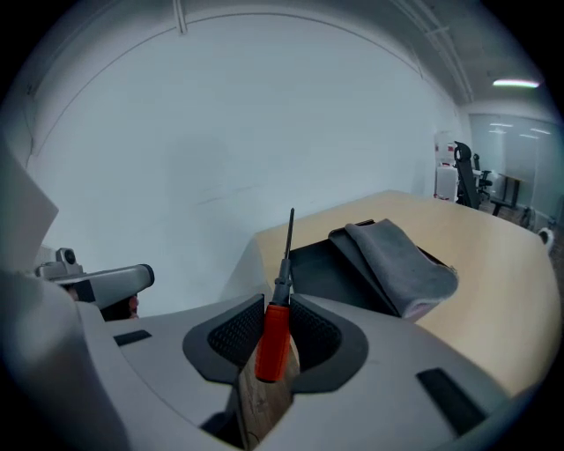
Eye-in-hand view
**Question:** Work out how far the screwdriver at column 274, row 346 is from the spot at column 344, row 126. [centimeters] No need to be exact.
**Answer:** Roughly 90 centimeters.

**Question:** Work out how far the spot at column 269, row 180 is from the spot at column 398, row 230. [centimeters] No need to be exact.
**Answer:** Roughly 53 centimeters.

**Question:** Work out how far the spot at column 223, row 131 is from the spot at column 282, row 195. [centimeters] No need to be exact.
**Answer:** Roughly 40 centimeters.

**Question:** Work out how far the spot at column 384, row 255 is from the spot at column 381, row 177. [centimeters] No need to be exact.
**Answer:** Roughly 85 centimeters.

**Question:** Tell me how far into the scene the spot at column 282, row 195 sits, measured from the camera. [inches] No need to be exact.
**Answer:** Close to 25 inches.

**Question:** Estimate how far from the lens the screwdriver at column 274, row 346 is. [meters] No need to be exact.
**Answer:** It's roughly 0.08 meters from the lens.

